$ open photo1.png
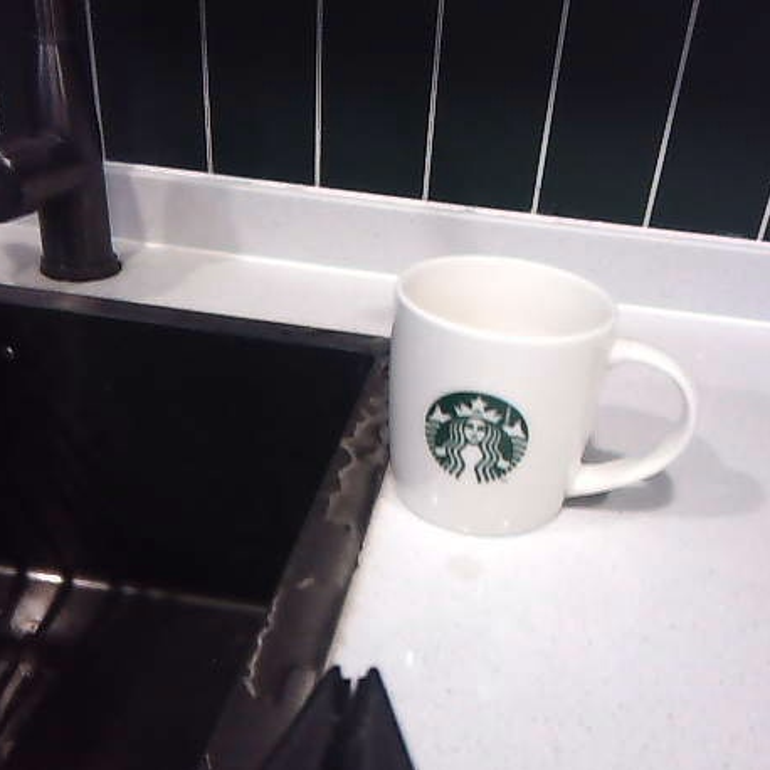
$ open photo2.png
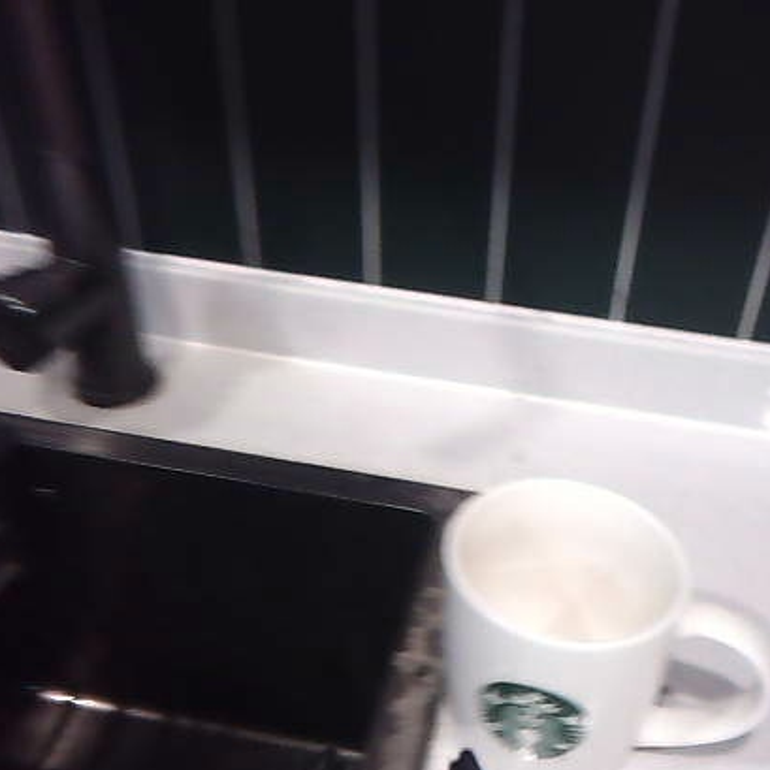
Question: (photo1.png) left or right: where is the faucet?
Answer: Left

